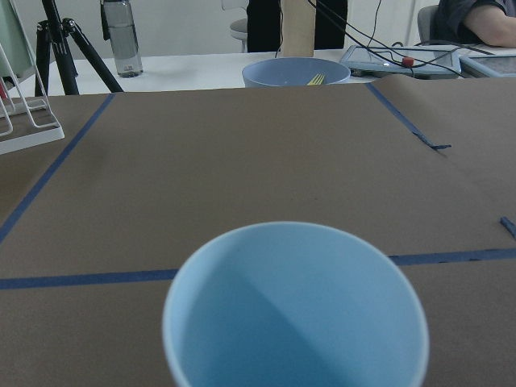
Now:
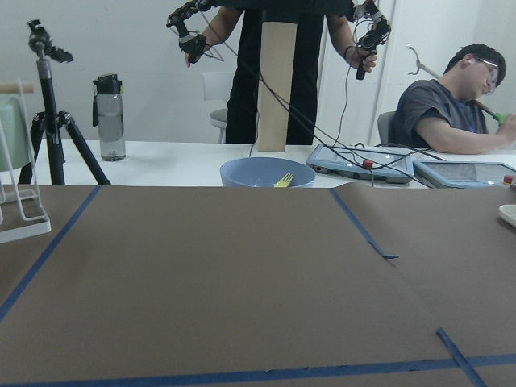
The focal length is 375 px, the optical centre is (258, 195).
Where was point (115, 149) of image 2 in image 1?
[131, 64]
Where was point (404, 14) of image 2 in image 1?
out of view
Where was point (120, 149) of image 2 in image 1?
[136, 64]
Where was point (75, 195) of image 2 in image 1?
[88, 103]
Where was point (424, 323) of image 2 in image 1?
[484, 212]
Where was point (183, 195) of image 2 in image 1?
[203, 97]
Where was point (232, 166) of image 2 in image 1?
[256, 68]
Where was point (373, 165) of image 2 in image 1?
[414, 63]
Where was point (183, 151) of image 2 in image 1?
[203, 63]
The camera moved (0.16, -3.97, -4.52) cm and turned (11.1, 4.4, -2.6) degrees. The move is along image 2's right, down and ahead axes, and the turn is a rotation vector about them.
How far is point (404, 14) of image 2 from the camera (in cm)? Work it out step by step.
Match in image 1: out of view, so can't triangulate
Estimated depth ≈ 235.2 cm
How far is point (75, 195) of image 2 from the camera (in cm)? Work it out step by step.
Match in image 1: (88, 103)
Lens distortion: small
With the camera's turn undone = (88, 103) rotated by (-11.1, -4.4, 2.6) degrees = (61, 167)
Disparity in y = 167 − 195 = -28 px
Pixels from centre = 167 − 195 = -28 px
Depth = (focal length × move down − pixels from centre × move ahead) / disparity = (375 × (-3.97) − (-28) × (-4.52)) / (-28) = (-1488.75 − 126.56) / (-28) = -1615.31 / (-28) = 57.7 cm
